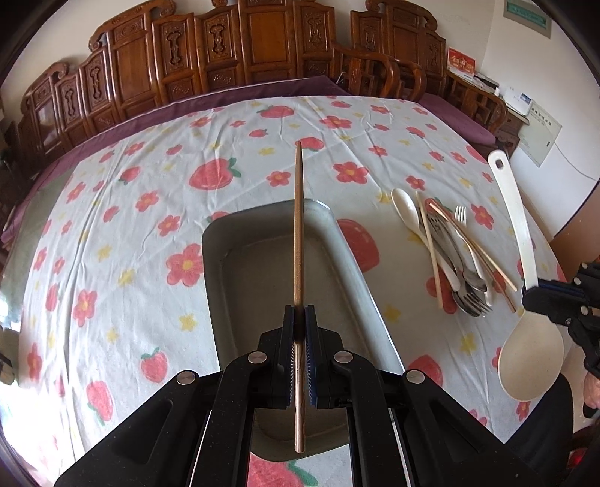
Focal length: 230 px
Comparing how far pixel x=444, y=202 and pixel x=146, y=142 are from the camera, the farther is pixel x=146, y=142.
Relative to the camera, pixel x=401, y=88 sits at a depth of 68.4 centimetres.
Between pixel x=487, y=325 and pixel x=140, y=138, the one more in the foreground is pixel x=487, y=325.
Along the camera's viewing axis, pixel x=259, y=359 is 7.8 centimetres out.
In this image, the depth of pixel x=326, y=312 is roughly 21.6 centimetres.
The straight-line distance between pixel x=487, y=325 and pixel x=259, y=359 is 27.9 centimetres.
